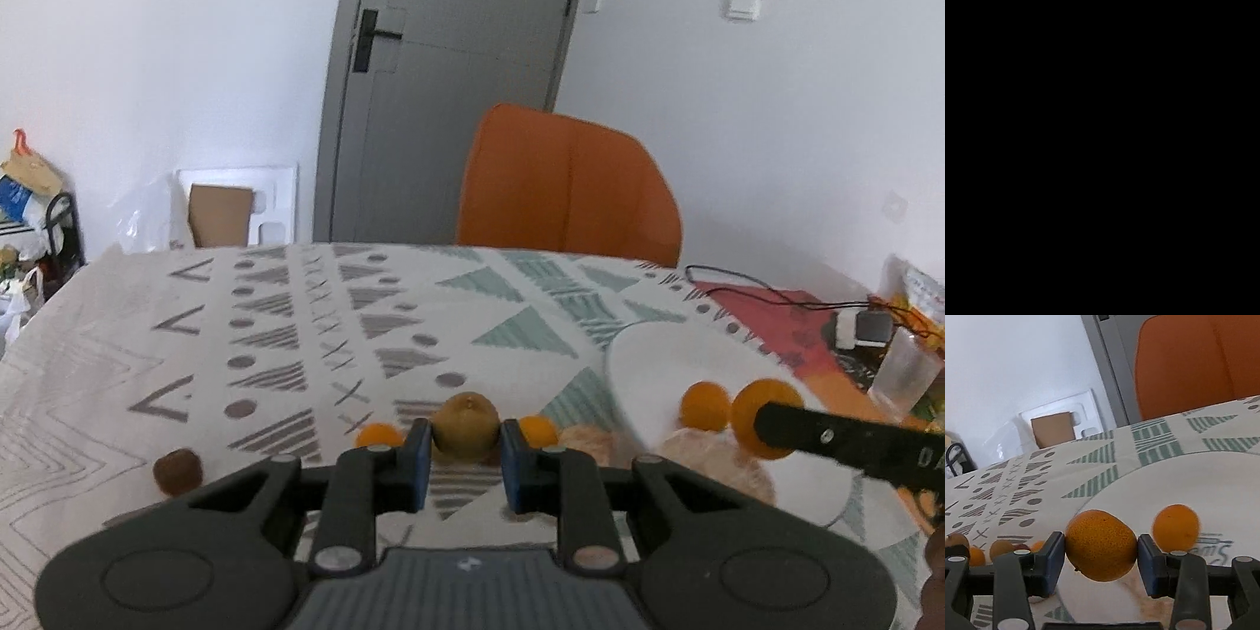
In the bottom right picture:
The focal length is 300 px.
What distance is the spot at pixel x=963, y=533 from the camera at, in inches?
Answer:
14 inches
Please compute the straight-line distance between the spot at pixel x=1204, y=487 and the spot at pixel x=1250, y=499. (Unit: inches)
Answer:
2 inches
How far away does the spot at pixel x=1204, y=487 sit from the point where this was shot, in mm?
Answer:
265 millimetres
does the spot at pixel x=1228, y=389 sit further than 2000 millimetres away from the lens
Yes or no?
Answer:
no
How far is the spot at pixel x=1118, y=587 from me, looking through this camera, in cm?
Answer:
21 centimetres
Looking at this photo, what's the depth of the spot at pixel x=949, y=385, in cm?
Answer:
167 centimetres
